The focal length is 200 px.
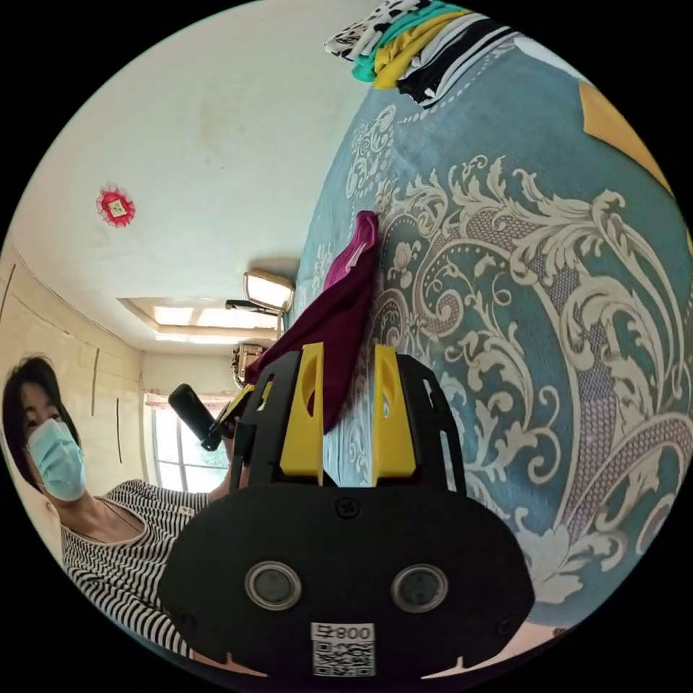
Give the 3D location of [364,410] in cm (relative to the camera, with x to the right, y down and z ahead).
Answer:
(2.2, 8.4, 28.0)

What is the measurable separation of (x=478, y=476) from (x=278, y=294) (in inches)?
57.24

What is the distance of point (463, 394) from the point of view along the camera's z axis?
127 millimetres

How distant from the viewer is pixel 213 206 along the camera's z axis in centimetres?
66.5

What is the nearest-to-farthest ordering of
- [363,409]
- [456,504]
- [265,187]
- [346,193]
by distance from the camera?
[456,504], [363,409], [346,193], [265,187]

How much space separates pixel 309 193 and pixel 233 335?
2260 mm

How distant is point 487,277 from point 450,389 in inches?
3.29

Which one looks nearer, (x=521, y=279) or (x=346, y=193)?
(x=521, y=279)

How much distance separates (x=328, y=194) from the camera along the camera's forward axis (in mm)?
563

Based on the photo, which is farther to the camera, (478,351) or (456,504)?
(478,351)

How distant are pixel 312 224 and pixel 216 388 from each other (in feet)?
11.010

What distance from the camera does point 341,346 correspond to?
0.288 meters

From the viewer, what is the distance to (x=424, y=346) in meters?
0.171

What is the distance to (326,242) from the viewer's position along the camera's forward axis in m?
0.570

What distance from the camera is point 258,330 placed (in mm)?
2516

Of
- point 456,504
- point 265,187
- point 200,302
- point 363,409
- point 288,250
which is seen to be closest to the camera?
point 456,504

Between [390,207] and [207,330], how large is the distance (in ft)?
9.282

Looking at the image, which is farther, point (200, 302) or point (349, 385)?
point (200, 302)

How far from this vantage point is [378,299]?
0.843 feet

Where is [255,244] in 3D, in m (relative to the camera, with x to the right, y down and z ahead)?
(-0.525, -0.595, 0.968)

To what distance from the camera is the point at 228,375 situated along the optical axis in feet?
10.439

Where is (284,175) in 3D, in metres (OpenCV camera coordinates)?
(-0.255, -0.695, 0.596)

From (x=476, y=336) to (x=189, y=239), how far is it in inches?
53.04
